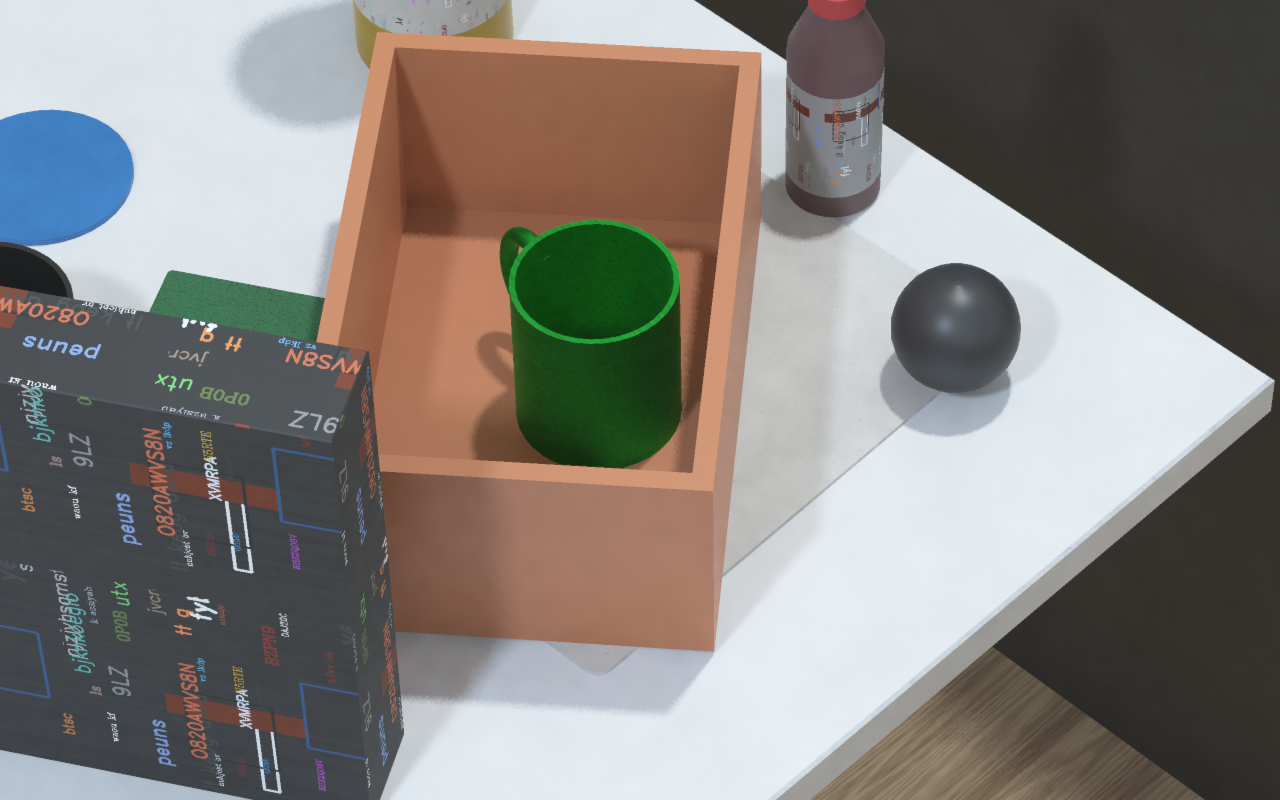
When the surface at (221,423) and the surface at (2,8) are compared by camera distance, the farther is the surface at (2,8).
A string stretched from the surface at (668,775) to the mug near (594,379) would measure 0.2 m.
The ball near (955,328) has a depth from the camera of 2.2 m.
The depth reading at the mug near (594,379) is 2.2 m.
